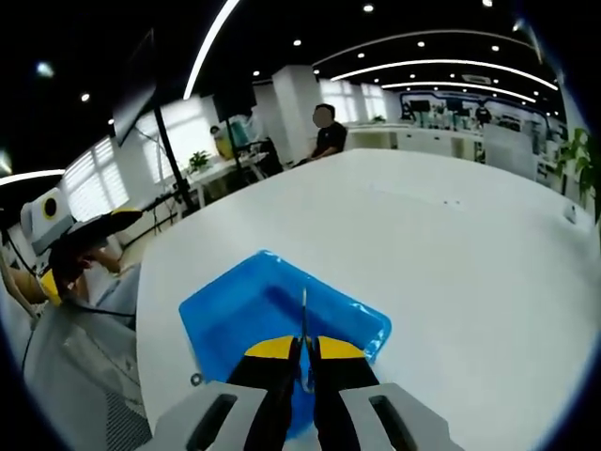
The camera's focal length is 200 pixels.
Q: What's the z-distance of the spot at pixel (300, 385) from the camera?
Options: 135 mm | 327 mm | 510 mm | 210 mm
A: 135 mm
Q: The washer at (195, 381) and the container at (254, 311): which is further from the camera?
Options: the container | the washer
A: the container
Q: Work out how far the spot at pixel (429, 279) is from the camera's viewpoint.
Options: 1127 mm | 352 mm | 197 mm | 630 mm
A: 197 mm
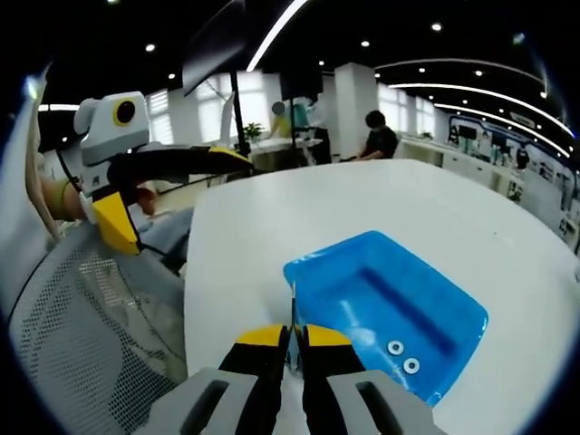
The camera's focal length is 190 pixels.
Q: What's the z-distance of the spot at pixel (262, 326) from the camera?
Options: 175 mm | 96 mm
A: 175 mm
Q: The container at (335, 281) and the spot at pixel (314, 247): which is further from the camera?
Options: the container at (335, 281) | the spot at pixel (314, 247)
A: the spot at pixel (314, 247)
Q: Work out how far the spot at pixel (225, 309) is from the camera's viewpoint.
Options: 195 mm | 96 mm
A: 195 mm
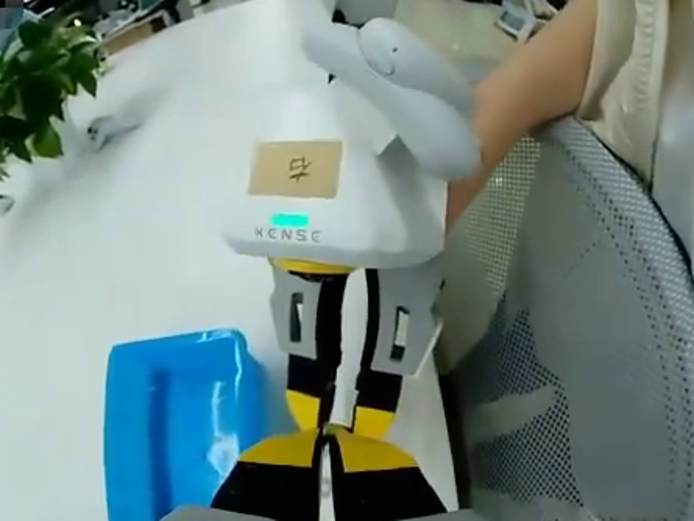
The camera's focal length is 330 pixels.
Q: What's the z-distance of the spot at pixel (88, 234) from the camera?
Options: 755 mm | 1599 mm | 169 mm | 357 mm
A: 357 mm
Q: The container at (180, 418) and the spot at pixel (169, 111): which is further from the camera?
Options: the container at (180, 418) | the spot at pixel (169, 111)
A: the spot at pixel (169, 111)
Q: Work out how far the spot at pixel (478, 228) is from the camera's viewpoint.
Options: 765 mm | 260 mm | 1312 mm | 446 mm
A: 260 mm
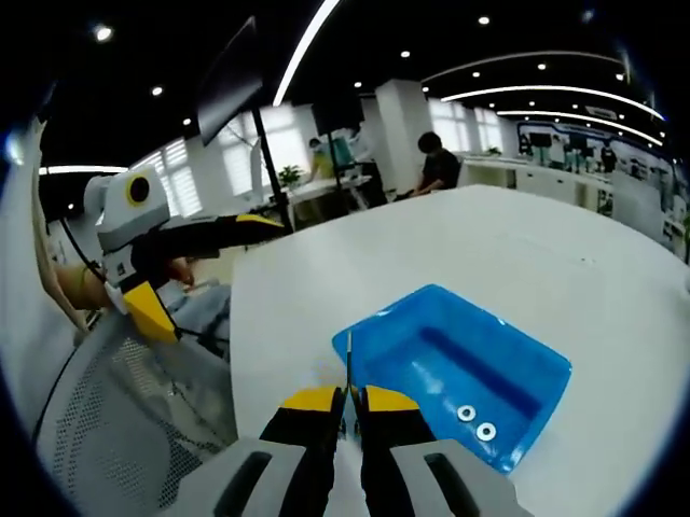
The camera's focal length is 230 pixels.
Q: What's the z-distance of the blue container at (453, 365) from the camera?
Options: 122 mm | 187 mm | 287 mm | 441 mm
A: 187 mm
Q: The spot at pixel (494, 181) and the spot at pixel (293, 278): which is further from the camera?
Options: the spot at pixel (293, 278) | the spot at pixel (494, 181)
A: the spot at pixel (494, 181)
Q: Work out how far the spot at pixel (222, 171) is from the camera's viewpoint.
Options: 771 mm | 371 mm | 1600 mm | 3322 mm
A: 3322 mm
